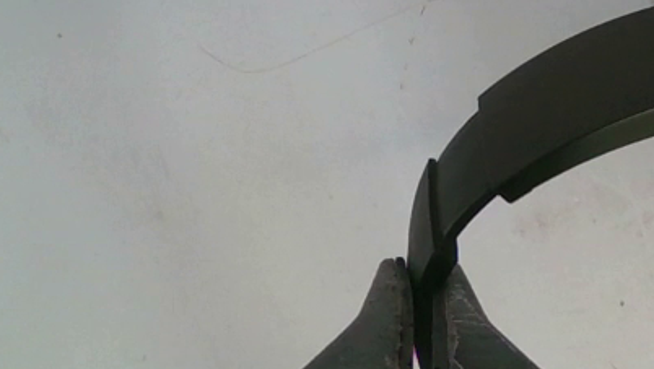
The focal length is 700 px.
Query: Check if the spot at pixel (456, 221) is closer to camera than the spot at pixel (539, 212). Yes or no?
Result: yes
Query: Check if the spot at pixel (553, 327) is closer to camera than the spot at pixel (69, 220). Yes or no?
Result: yes
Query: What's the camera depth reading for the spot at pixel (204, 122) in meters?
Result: 0.450
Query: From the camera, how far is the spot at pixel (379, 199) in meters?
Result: 0.424
